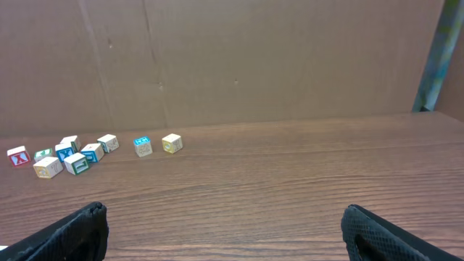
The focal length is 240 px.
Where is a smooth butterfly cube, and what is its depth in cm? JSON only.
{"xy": [76, 162], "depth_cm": 45.7}
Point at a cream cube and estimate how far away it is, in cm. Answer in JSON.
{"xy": [48, 167], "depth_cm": 45.0}
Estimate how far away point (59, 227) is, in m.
0.069
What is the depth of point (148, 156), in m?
0.508
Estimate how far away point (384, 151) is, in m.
0.463
